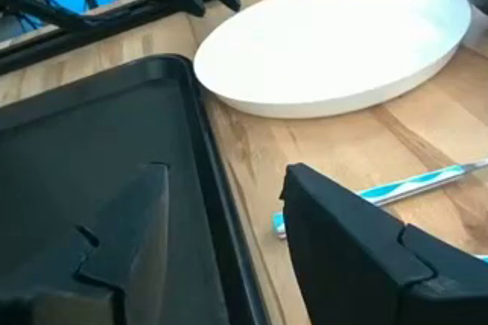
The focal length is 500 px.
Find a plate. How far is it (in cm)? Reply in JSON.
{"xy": [336, 44], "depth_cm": 49.8}
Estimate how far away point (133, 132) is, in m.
0.48
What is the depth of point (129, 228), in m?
0.07
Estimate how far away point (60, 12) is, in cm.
75.7
